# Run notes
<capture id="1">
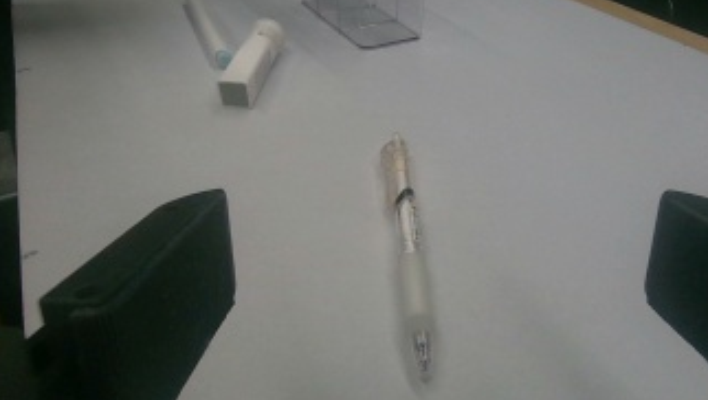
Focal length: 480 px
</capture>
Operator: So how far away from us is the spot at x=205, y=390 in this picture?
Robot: 17.1 cm.
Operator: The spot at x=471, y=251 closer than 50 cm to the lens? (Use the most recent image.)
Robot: Yes.
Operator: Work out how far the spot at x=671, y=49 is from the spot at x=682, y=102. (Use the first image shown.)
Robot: 10.2 cm.
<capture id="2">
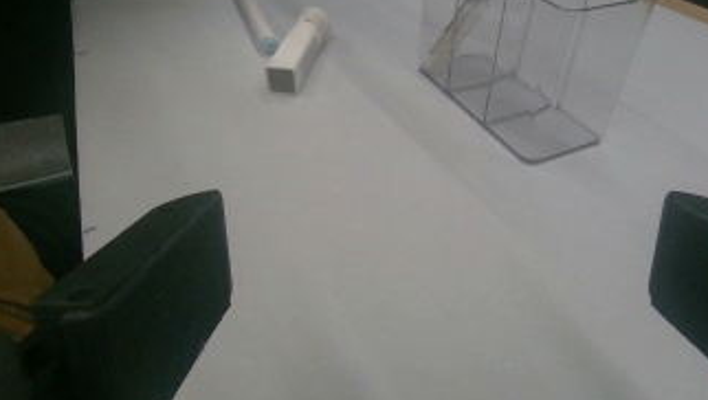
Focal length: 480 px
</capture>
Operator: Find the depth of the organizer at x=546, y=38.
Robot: 21.2 cm.
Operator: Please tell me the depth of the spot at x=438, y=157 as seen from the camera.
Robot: 26.3 cm.
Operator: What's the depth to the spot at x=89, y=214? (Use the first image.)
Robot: 23.7 cm.
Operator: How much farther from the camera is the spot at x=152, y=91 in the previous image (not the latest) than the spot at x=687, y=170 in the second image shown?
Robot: 7.3 cm.
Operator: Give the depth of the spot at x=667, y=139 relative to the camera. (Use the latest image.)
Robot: 27.5 cm.
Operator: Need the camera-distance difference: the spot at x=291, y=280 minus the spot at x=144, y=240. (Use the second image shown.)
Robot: 12.7 cm.
